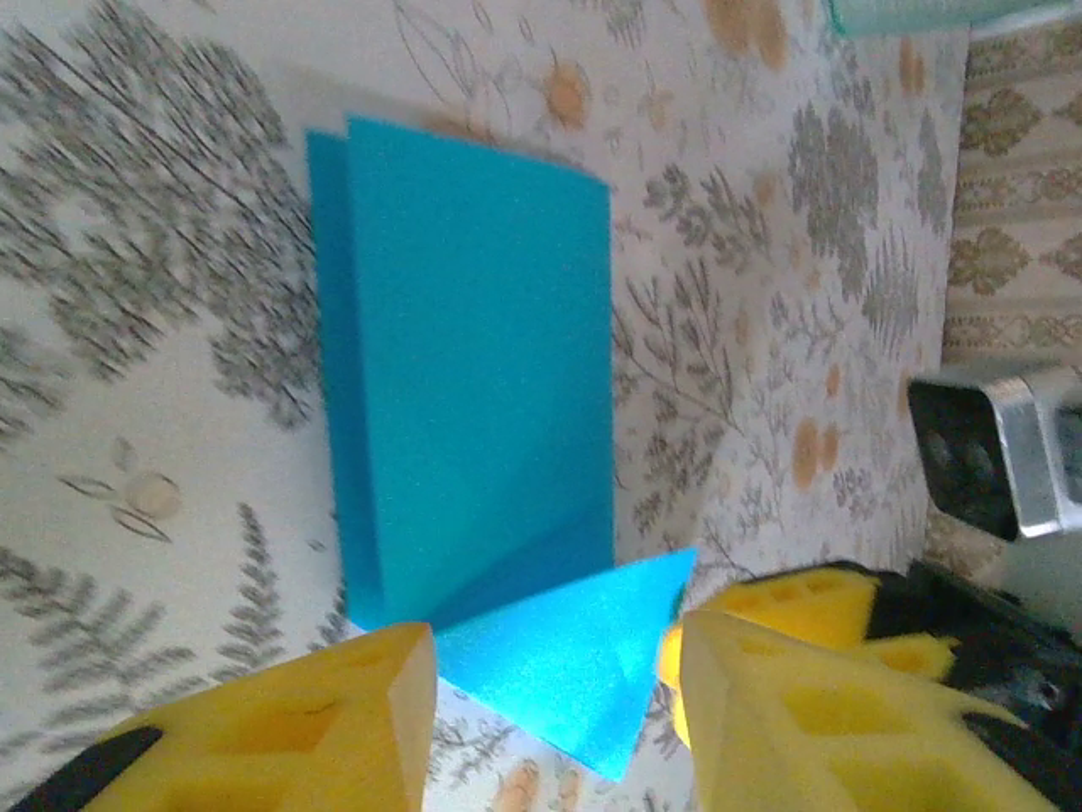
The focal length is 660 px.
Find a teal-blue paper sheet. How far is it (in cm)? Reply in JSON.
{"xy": [464, 252], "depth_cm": 14.9}
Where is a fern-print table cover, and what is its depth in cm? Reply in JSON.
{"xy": [775, 156], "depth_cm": 29.7}
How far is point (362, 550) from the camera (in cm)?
14.0
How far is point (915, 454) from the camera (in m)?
0.564
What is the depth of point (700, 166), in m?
0.246
